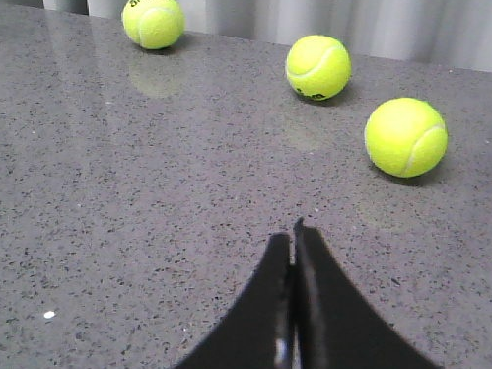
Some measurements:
* **estimated width of the tennis ball at (x=404, y=130):** 6.5 cm
* **range to the tennis ball at (x=404, y=130):** 38.4 cm
